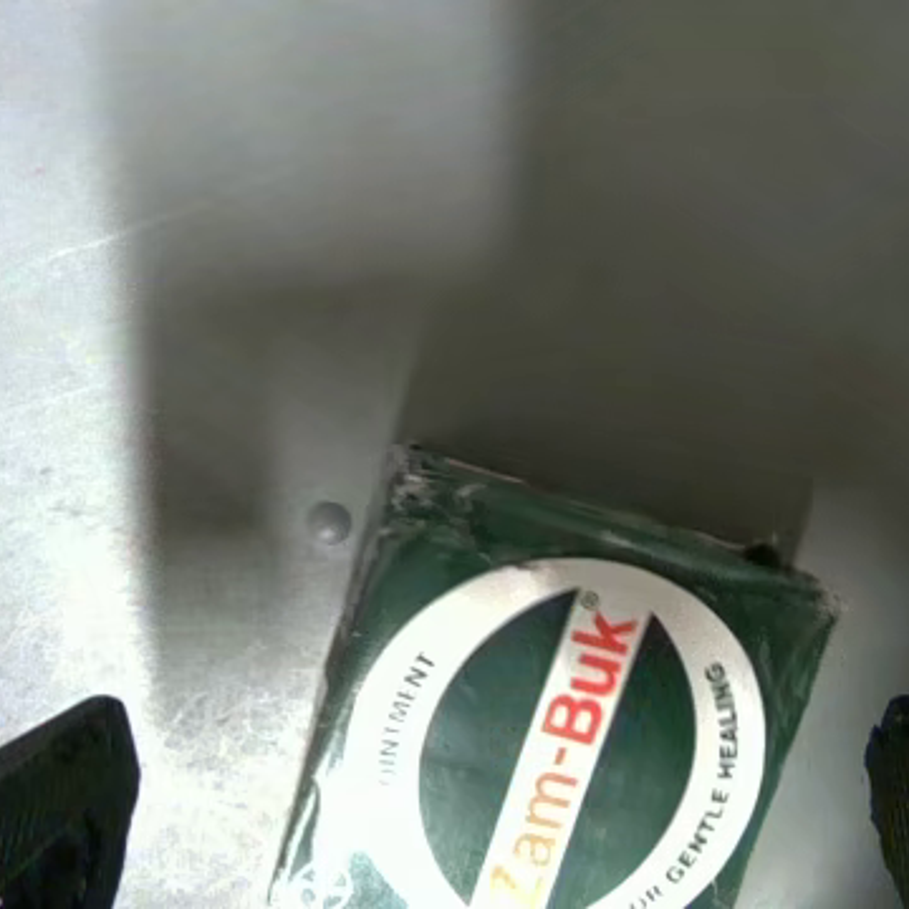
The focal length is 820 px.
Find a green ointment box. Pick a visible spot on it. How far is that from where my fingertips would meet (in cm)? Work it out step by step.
Where the fingertips would meet: pixel (488, 746), depth: about 9.5 cm
Green ointment box: pixel (576, 655), depth: about 10.9 cm
Ahead = object depth - fingertip depth = 10.9 - 9.5 = 1.4 cm
Right of the fingertips: about 1.2 cm
Down from the fingertips: about -0.7 cm
Total distance = sqrt(ahead^2 + right^2 + down^2) = sqrt(1.4^2 + 1.2^2 + (-0.7)^2) = 2.0 cm
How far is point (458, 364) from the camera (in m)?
0.120
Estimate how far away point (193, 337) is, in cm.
11.7
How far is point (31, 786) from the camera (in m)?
0.075
